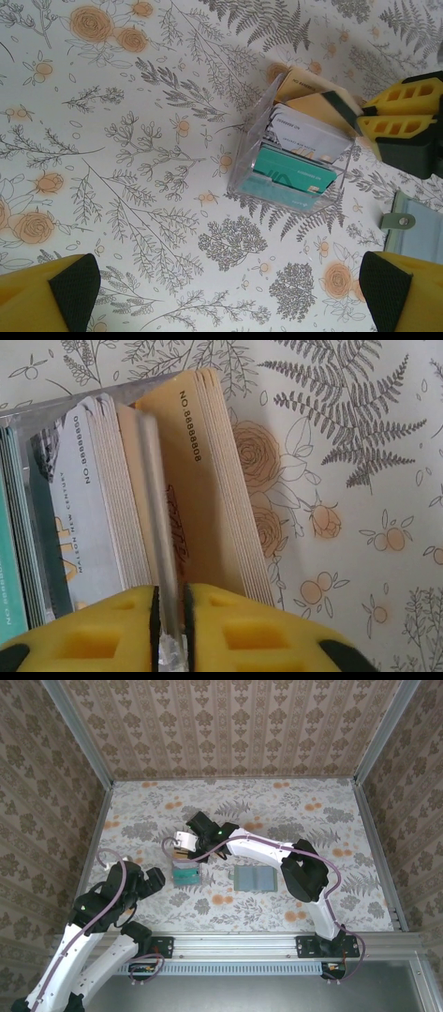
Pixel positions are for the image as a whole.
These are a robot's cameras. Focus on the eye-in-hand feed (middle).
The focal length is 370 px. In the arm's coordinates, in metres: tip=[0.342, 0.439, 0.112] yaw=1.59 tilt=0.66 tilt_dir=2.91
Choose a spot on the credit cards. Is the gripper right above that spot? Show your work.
Credit cards: pixel (85, 501)
Going straight down, the gripper lands at: (153, 585)
Gap right in the picture: about -0.023 m
Gap up in the picture: about 0.028 m
Picture right, in the arm's axes = (cos(yaw), sin(yaw)) = (cos(1.59), sin(1.59)) = (-0.019, 1.000)
Picture up, in the arm's axes = (-sin(yaw), cos(yaw)) = (-1.000, -0.019)
Move = gap right * picture right + gap up * picture up = -0.023 * (-0.019, 1.000) + 0.028 * (-1.000, -0.019) = (-0.028, -0.024) m
New position = tip + move = (0.342, 0.439) + (-0.028, -0.024) = (0.314, 0.415) m
Length of the move = sqrt((-0.028)^2 + (-0.024)^2) = 0.037 m
Lined up (within 0.02 m)? 0.037 >= 0.02, so no
